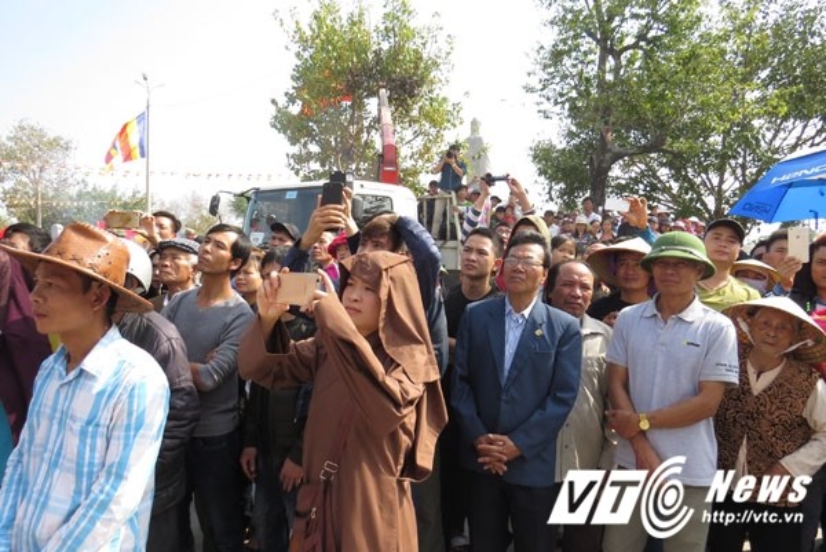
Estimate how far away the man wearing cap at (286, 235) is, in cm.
506.2
